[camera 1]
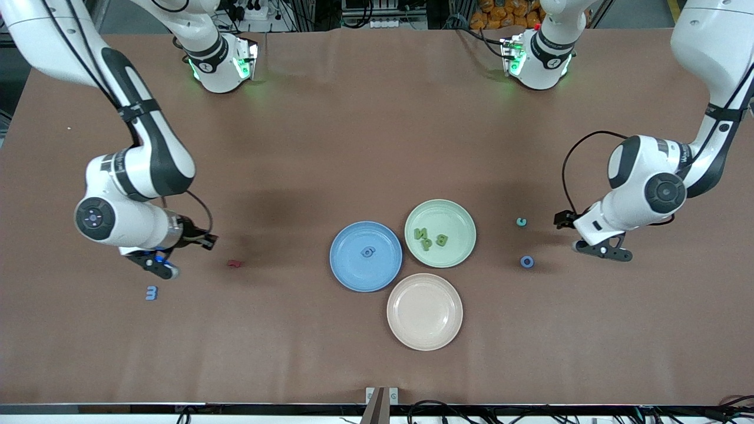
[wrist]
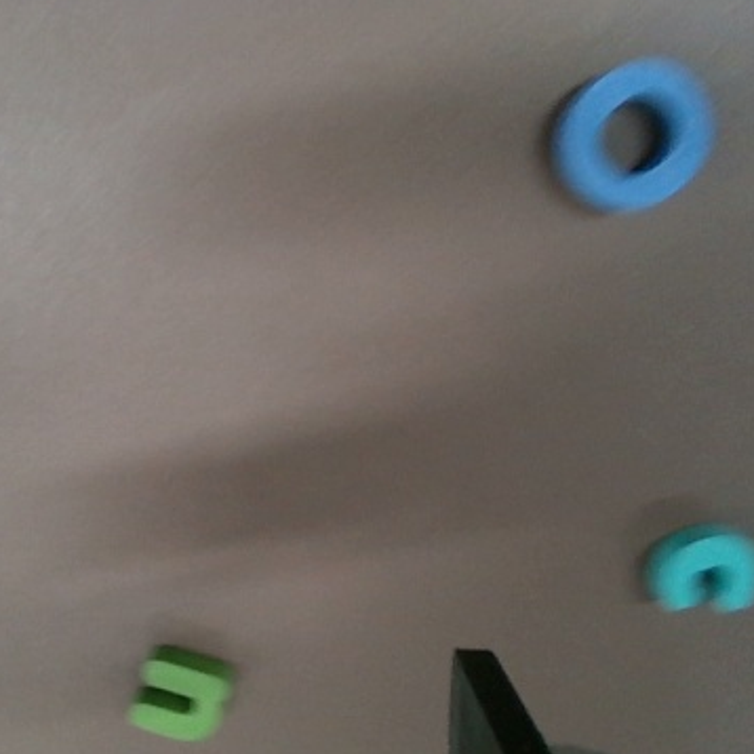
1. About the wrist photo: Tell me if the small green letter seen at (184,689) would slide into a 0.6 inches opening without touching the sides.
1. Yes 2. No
2. No
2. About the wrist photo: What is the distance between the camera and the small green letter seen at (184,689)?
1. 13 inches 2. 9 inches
2. 9 inches
